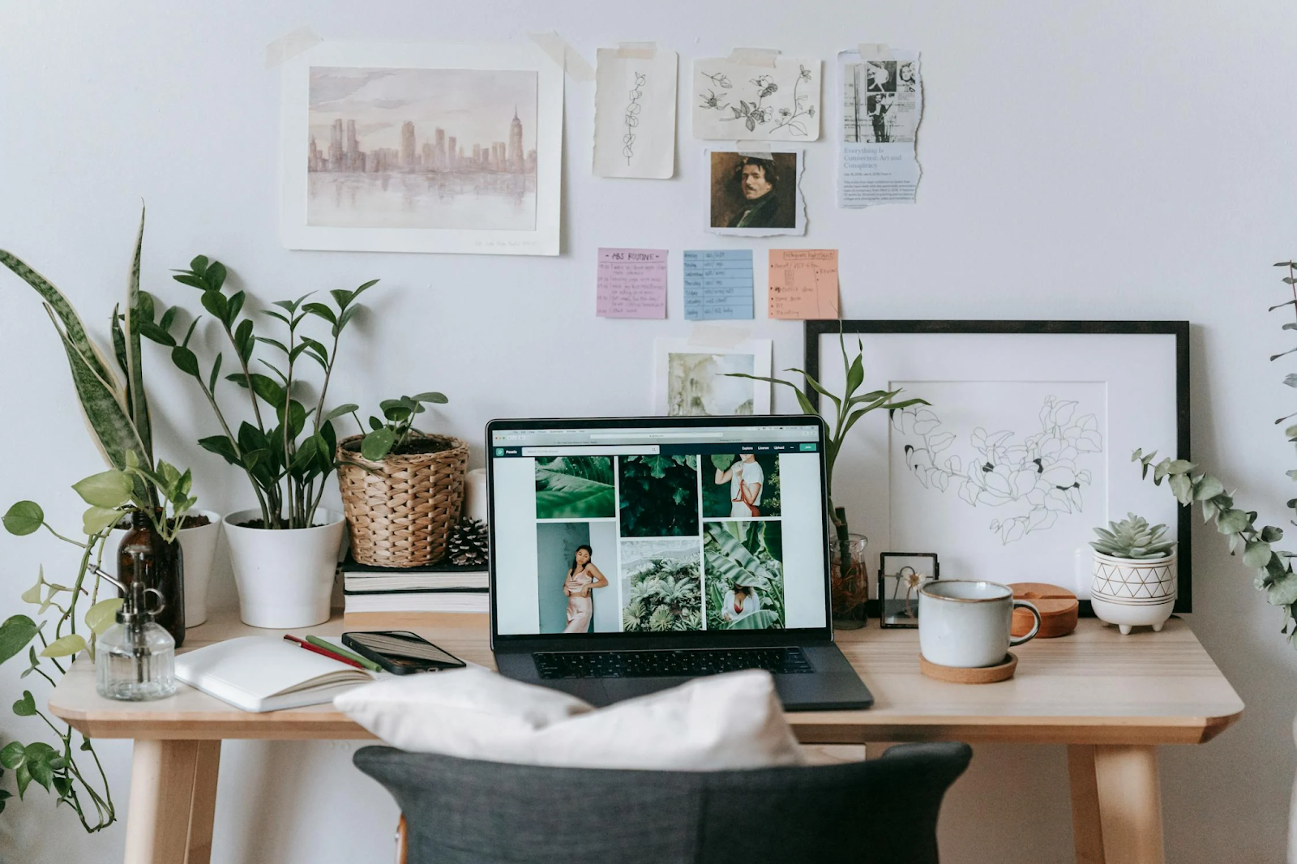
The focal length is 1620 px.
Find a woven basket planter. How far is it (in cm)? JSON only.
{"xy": [402, 502], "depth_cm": 176.3}
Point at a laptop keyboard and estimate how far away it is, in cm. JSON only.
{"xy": [667, 662], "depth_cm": 167.6}
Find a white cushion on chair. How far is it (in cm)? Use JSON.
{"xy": [579, 727], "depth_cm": 123.4}
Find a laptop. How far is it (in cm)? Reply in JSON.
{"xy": [663, 555], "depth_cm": 174.4}
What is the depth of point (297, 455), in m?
1.79
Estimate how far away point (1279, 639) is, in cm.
192.1
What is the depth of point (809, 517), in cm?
175.5
